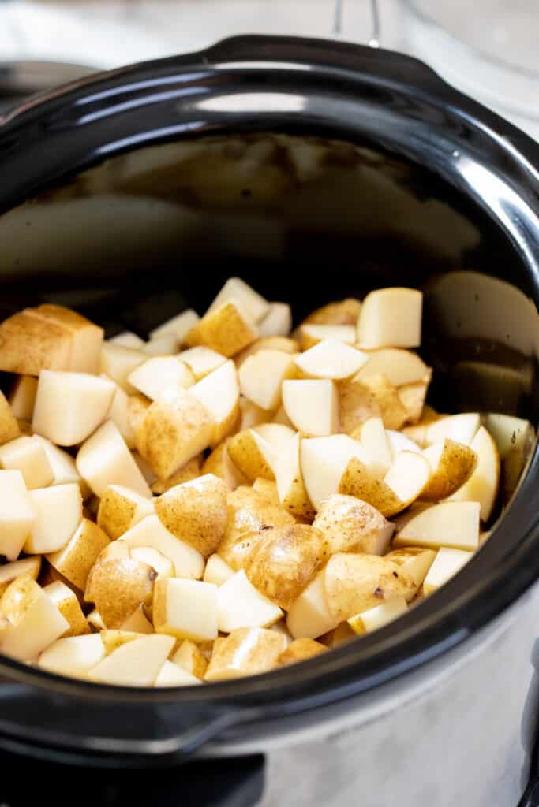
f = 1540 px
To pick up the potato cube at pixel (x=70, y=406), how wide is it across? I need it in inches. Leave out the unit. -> 1.1
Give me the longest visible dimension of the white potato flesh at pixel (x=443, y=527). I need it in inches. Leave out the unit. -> 1.2
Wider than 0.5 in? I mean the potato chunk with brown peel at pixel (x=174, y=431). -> yes
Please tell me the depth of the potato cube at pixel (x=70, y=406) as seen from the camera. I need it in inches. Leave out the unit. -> 22.8
